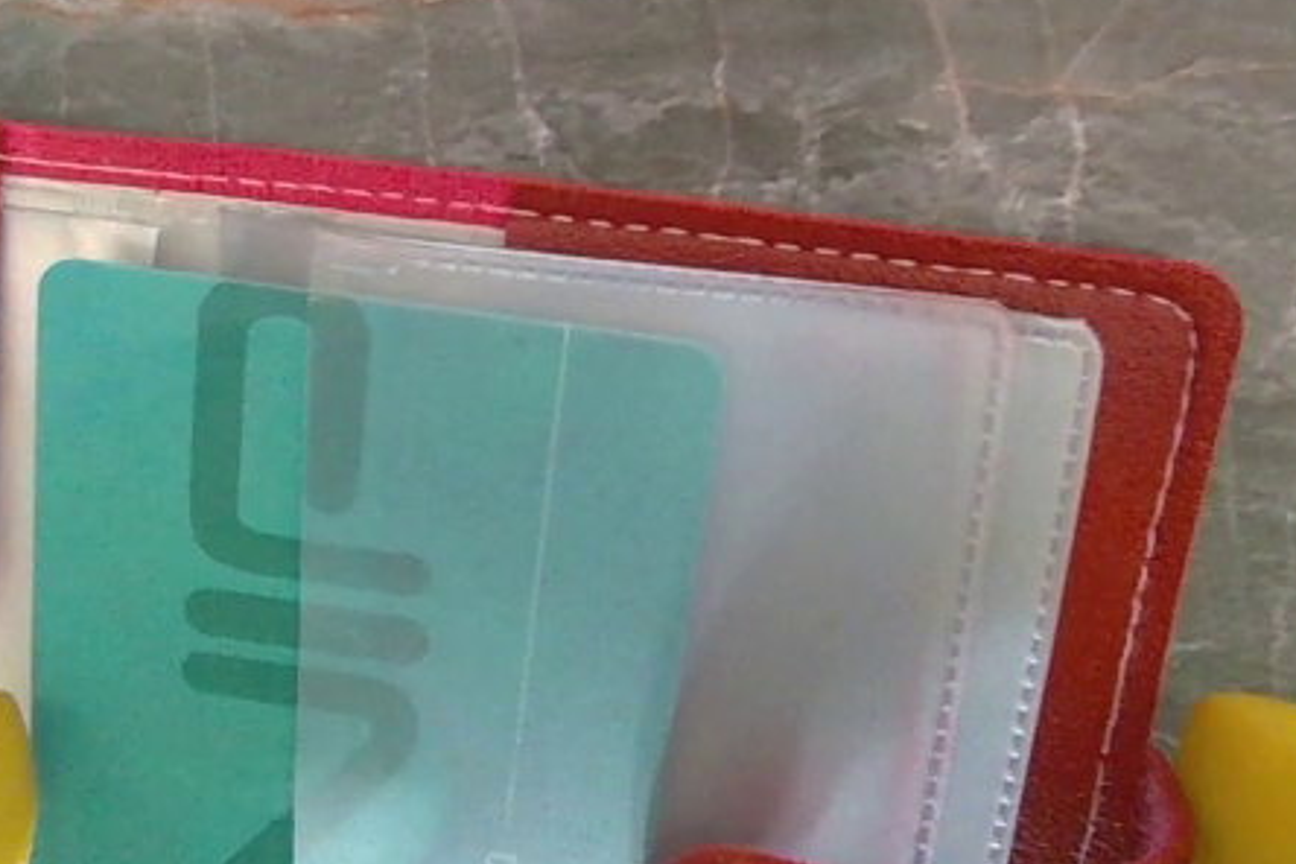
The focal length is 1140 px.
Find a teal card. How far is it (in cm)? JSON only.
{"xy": [369, 550], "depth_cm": 9.5}
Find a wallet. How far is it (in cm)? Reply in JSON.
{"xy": [862, 483], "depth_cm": 9.1}
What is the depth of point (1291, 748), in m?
0.079
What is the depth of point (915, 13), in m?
0.091
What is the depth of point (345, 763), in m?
0.099
